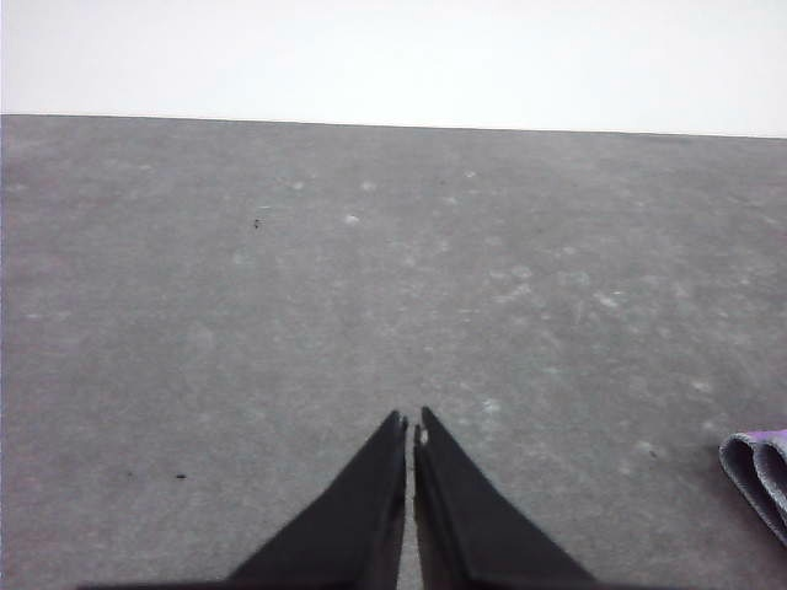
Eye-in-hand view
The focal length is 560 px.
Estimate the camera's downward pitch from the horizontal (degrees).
33°

